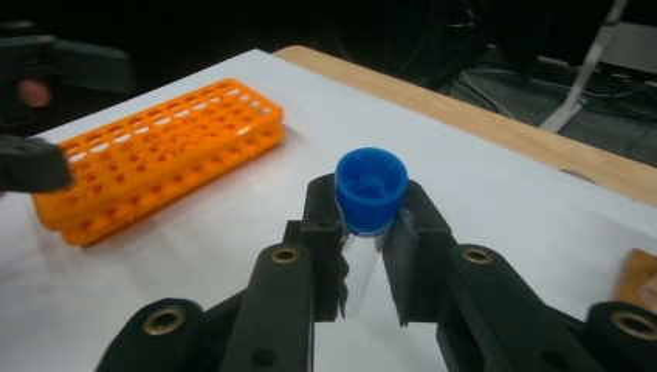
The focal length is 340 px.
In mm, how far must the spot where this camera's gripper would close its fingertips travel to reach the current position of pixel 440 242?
41

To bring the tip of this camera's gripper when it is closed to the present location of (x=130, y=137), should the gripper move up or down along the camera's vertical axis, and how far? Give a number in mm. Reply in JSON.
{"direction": "up", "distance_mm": 57}

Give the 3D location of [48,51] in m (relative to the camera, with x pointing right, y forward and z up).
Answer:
(-0.159, 0.190, 0.076)

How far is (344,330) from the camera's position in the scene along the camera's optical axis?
24.3cm

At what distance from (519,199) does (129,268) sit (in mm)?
365

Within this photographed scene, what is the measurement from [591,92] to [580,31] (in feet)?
1.114

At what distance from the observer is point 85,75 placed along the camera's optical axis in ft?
0.661

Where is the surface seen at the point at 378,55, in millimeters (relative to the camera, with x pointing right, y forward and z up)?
(238, 1569, 608)

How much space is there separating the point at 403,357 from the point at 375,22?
1520mm

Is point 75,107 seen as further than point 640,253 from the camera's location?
Yes

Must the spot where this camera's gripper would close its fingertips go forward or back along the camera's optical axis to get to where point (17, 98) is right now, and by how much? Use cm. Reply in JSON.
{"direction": "forward", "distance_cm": 7.5}

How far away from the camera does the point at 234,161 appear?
1.198ft

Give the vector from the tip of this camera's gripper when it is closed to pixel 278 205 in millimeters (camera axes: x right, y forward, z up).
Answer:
(-59, 225, -13)

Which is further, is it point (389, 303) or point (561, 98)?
point (561, 98)

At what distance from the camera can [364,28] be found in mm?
1518

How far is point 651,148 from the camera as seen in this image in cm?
130.8

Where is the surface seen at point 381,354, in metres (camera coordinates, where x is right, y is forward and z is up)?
(0.037, 0.229, -0.115)

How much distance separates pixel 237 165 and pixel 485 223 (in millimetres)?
266

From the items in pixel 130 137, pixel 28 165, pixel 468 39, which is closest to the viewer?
pixel 28 165

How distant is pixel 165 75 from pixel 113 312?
1037 millimetres

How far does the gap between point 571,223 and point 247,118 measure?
33.5cm

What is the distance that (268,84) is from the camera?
1.729 feet

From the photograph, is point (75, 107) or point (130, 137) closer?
point (130, 137)

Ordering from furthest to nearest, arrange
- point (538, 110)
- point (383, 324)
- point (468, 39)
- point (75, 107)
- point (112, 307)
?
point (468, 39)
point (538, 110)
point (75, 107)
point (112, 307)
point (383, 324)

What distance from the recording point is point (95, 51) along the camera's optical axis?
0.646 ft

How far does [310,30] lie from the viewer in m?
1.589

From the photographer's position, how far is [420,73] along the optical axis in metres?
1.611
